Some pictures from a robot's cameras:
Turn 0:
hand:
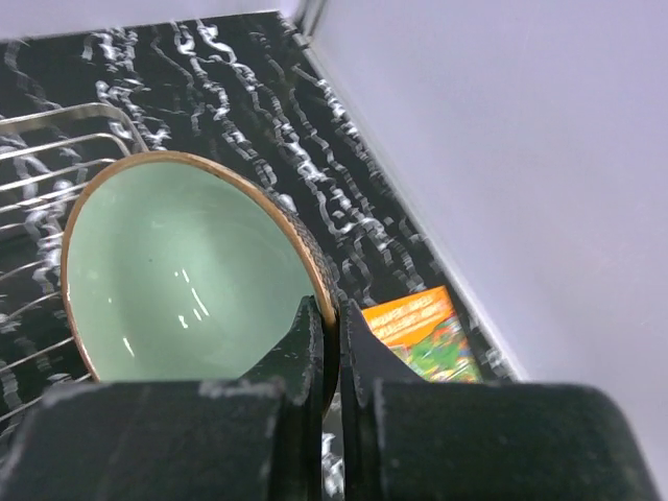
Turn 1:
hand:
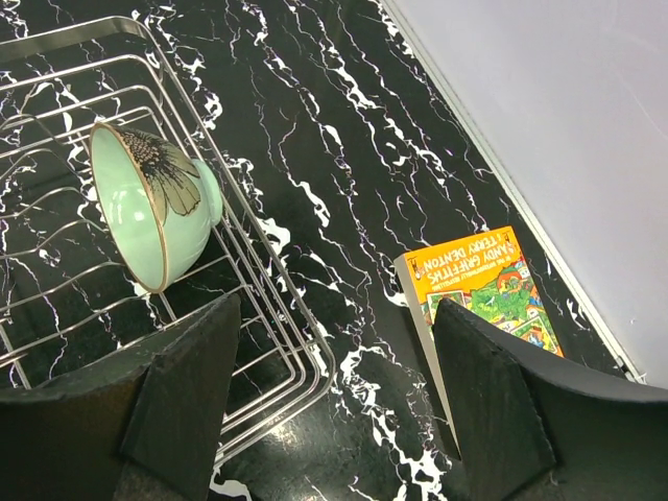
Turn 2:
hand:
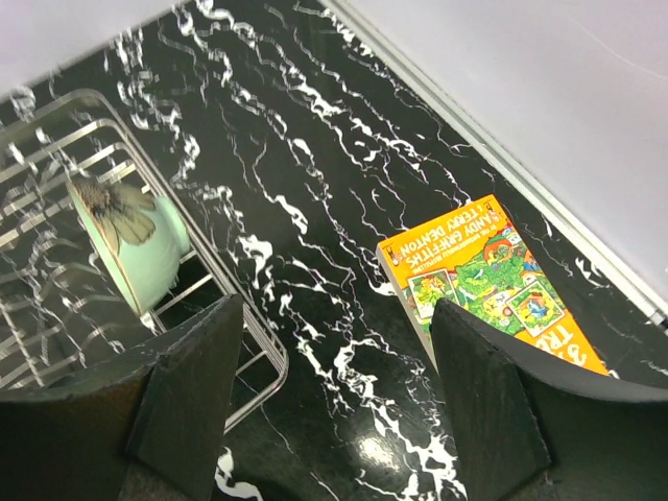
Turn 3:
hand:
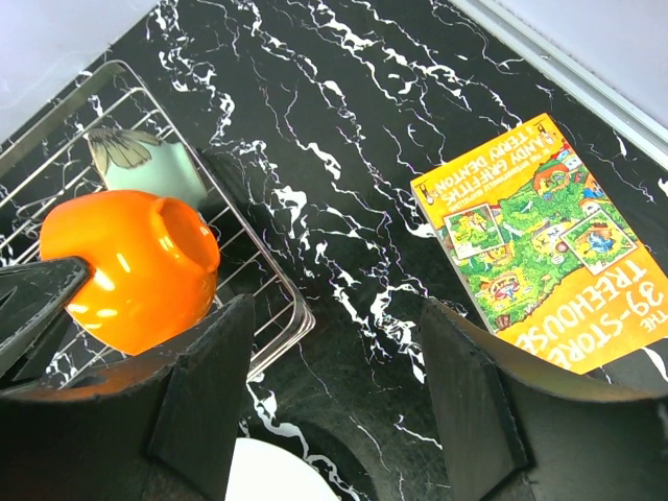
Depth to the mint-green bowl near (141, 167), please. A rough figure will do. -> Its depth is about 31 centimeters.
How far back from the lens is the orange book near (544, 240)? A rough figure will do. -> I'd estimate 32 centimeters.
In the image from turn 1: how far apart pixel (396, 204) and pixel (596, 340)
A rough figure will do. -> ~26 centimeters
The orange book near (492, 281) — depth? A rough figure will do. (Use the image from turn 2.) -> 38 centimeters, roughly.
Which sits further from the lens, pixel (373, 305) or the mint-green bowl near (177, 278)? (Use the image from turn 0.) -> Pixel (373, 305) is farther.
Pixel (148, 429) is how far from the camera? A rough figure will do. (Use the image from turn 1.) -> About 8 centimeters.
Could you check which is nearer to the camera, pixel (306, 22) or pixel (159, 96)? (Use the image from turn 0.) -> Pixel (159, 96) is the nearer one.
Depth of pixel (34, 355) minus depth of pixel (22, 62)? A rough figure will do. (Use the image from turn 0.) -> Roughly -9 centimeters.
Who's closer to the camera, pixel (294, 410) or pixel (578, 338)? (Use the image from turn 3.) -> Pixel (578, 338) is nearer the lens.
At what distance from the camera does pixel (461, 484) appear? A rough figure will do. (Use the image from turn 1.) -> It's 37 centimeters away.
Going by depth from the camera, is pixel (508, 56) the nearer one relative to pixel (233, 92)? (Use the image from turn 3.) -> Yes
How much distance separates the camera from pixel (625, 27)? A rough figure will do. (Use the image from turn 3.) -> Roughly 34 centimeters.
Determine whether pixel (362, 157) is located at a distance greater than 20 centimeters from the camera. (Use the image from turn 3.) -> Yes
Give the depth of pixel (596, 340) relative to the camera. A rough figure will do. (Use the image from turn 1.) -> Around 44 centimeters.
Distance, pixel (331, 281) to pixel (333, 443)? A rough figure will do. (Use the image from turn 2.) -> Best guess: 15 centimeters.
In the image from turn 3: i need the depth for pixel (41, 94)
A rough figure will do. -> 53 centimeters, roughly.
